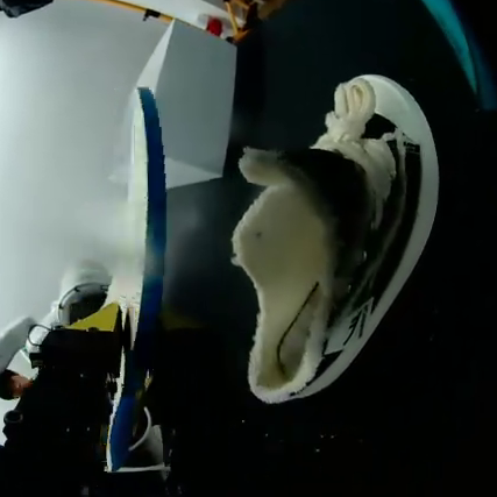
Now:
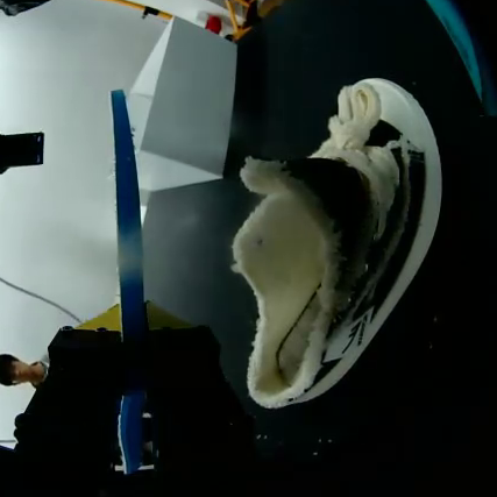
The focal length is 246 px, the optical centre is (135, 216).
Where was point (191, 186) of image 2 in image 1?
[192, 186]
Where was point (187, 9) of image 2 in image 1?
[188, 12]
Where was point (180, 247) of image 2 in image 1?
[181, 247]
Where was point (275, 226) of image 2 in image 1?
[273, 219]
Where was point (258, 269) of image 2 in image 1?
[258, 262]
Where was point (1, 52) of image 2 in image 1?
[3, 55]
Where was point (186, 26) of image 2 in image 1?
[187, 28]
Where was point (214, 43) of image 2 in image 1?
[215, 45]
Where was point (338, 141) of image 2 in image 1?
[334, 134]
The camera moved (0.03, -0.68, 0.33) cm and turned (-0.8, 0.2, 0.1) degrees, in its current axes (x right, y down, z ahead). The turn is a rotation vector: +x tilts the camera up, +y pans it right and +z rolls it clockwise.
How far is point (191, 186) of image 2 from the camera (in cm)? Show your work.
In image 1: (192, 186)
Lens distortion: small
With the camera's turn undone = (192, 186) rotated by (0.8, -0.2, -0.1) degrees = (191, 182)
Parallax in y = 182 − 186 = -4 px, too small to triangulate
Estimated depth ≈ 48.1 cm
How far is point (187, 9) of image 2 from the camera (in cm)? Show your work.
In image 1: (188, 12)
Lens distortion: too large to triangulate
Estimated depth ≈ 152.1 cm
